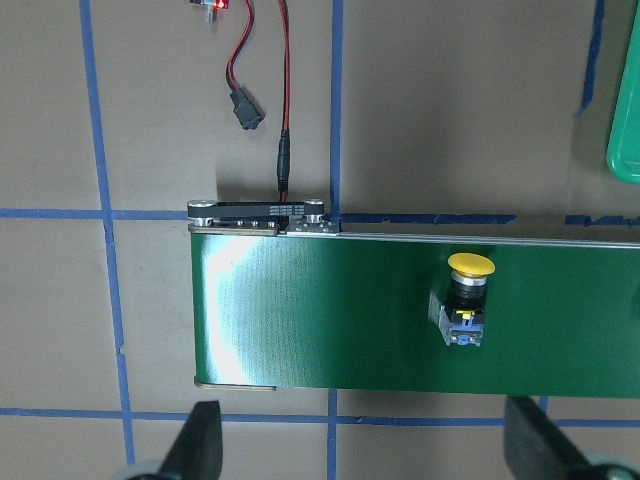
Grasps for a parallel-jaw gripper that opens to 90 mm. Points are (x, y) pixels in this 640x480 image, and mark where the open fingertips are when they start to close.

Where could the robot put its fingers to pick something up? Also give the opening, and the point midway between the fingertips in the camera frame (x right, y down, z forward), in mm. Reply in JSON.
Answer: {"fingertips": [[227, 122], [262, 96]], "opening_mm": 42, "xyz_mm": [-77, -130, 456]}

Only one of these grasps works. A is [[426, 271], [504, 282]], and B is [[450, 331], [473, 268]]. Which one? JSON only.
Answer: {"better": "A", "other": "too_narrow"}

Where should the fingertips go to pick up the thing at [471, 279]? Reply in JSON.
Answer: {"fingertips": [[432, 294], [494, 299]]}

